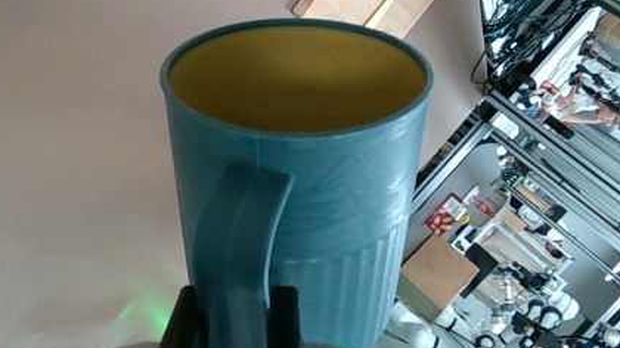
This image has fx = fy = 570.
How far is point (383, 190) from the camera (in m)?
0.15
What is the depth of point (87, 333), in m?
0.90
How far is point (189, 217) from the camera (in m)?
0.16
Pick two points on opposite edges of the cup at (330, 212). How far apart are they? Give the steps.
Real span ≈ 6.5 cm
Opposite edges: (184, 233), (410, 201)
Span in the image = sqrt((410 - 184)^2 + (233 - 201)^2) = 228 px
